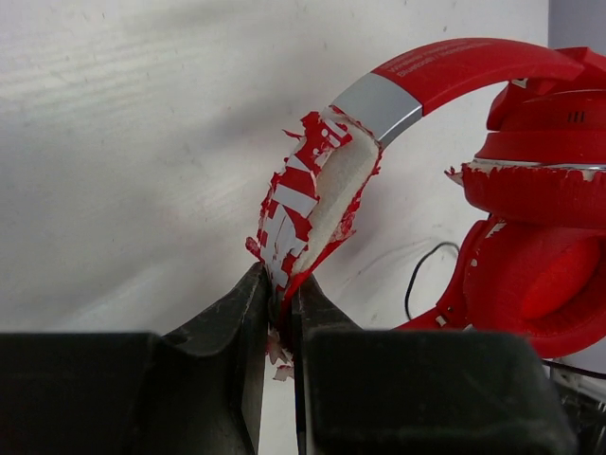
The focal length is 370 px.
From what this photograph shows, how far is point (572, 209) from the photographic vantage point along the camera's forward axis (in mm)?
136

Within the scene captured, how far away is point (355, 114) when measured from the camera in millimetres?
100

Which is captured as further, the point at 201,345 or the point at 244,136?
the point at 244,136

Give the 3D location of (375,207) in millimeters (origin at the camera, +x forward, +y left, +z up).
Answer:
(274, -59, 18)

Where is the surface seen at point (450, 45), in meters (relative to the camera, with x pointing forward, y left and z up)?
(0.107, -0.045, 0.054)

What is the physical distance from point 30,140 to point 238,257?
11.0 centimetres

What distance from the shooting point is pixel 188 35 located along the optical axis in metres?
0.17

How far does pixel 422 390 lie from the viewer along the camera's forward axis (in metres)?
0.03

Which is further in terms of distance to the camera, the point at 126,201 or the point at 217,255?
the point at 217,255

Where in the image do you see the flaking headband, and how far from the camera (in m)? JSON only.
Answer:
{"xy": [312, 209], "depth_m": 0.102}

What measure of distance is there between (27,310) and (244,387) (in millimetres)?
122

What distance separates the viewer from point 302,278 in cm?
11.1

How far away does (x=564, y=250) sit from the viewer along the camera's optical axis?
16.1 cm

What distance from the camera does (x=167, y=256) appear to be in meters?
0.18

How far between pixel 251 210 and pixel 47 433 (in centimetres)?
18.2

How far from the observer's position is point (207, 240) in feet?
0.65

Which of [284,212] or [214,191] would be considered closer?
[284,212]

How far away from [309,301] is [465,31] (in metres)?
0.30
